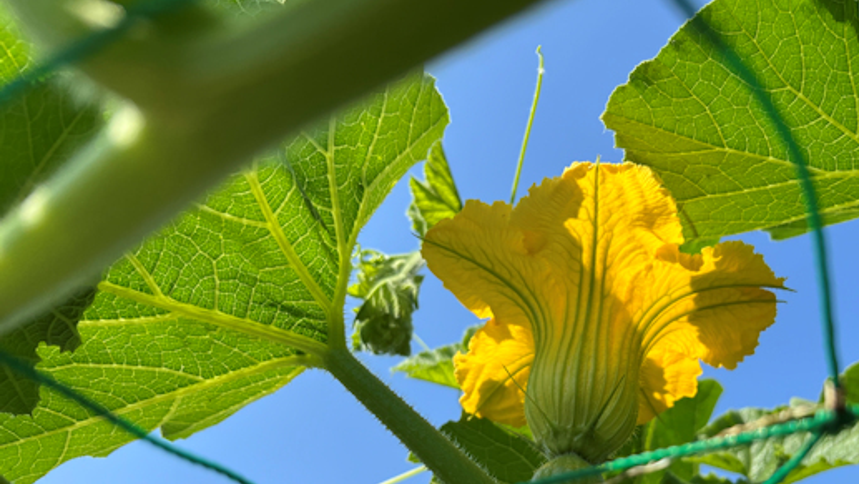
(1) What is the depth value of the vine stem at (x=442, y=458)?
Solution: 43.6 cm
(2) How broad is the yellow pumpkin flower at (x=592, y=306)?
Solution: 11.8 cm
(3) Who is nearer to the camera, the yellow pumpkin flower at (x=592, y=306) or the green leaf at (x=783, y=451)?
Solution: The yellow pumpkin flower
